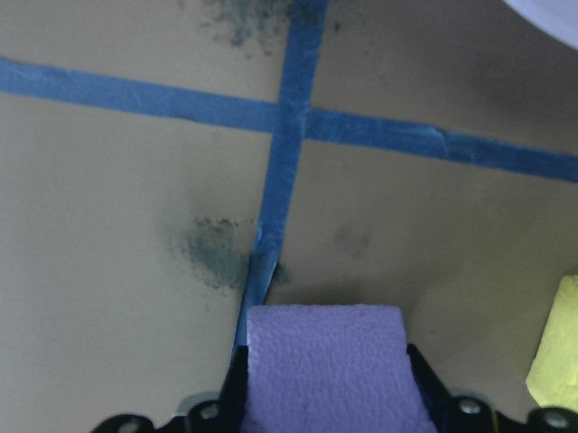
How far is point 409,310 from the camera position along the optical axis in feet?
0.567

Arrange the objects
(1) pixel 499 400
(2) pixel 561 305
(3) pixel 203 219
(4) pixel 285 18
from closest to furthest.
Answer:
1. (4) pixel 285 18
2. (3) pixel 203 219
3. (2) pixel 561 305
4. (1) pixel 499 400

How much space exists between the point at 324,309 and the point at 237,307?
0.114 ft

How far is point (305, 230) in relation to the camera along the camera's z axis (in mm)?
153

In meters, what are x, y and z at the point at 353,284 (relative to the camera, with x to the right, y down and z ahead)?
(0.024, 0.028, 0.165)

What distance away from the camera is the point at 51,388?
177 millimetres

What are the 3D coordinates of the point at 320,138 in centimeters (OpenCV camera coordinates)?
(0.9, -2.5, 13.9)

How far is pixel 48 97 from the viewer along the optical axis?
12.7cm

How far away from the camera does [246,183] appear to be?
5.66 inches

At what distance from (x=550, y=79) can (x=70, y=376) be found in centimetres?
21.4

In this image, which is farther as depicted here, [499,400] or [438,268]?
[499,400]

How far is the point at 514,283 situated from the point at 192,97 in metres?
0.144

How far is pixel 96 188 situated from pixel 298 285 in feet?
0.265

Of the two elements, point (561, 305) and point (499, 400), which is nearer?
point (561, 305)

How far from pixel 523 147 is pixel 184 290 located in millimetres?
134

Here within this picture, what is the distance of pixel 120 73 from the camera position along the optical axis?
12.6cm

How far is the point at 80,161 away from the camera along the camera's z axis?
0.446 feet

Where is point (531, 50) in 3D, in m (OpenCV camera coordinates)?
(0.075, -0.052, 0.131)

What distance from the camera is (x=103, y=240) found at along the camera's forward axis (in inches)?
5.86

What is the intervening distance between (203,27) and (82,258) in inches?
3.61

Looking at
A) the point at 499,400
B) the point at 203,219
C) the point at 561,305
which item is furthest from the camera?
the point at 499,400

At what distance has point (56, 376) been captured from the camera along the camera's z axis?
0.174 meters

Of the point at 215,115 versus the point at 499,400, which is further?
the point at 499,400
